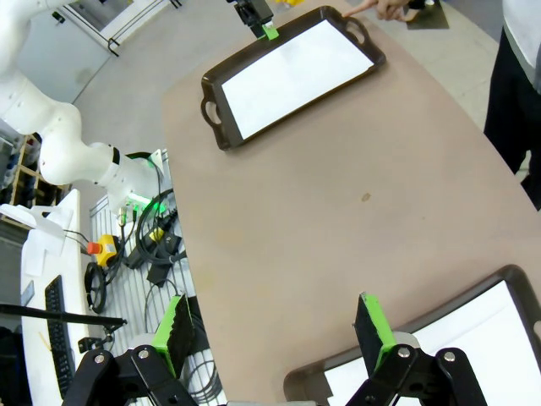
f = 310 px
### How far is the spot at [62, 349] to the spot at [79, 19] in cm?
391.1

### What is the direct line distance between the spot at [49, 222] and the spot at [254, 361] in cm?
80.6

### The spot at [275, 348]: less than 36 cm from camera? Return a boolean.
False

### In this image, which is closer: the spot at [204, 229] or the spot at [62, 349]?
spot at [204, 229]

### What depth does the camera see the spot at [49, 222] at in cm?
80.9

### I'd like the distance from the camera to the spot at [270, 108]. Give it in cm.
62.1

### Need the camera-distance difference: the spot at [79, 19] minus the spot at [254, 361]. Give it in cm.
228.7

